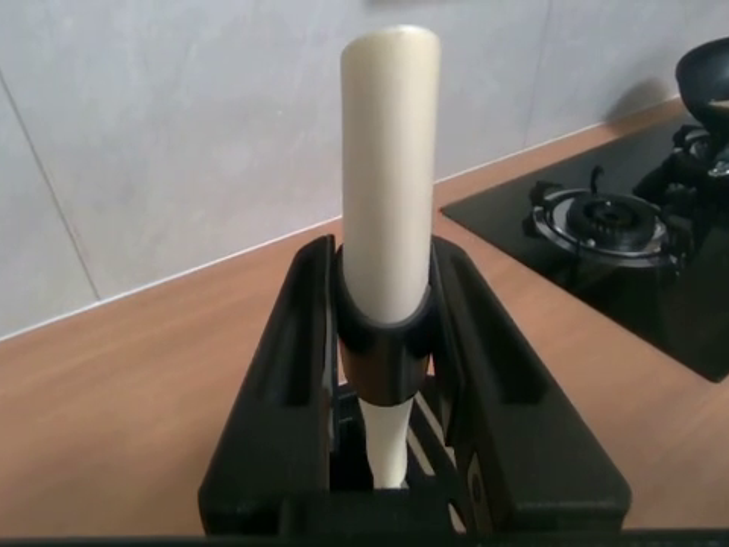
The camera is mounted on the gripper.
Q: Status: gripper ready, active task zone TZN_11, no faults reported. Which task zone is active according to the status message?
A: The active task zone is TZN_11.
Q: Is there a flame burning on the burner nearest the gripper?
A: No, it isn't lit.
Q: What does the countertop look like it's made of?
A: It looks like wood or a wood-effect laminate.
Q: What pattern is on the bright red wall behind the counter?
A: The wall is grey, not red.
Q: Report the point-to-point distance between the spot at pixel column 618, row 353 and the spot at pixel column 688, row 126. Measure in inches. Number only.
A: 21.2
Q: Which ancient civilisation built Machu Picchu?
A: The Inca.
